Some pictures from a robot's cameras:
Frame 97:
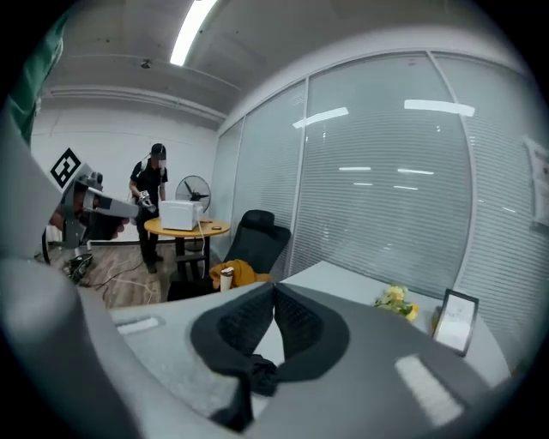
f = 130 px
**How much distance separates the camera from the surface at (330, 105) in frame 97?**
around 76.4 centimeters

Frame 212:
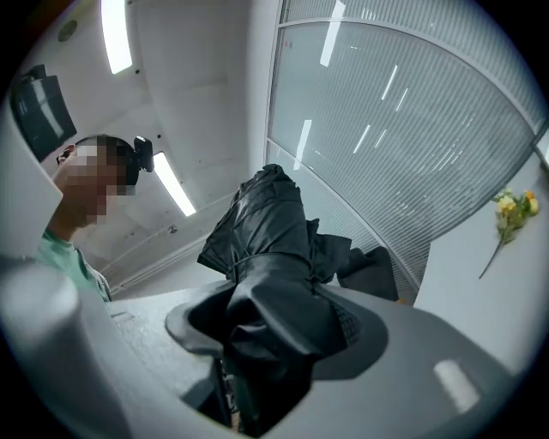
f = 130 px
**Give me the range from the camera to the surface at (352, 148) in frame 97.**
around 69.1 centimeters

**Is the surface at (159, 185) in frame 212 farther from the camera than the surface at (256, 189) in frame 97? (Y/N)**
Y

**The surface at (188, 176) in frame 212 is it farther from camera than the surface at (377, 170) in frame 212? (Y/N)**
Y

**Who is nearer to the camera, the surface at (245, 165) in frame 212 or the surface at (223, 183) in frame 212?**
the surface at (245, 165) in frame 212

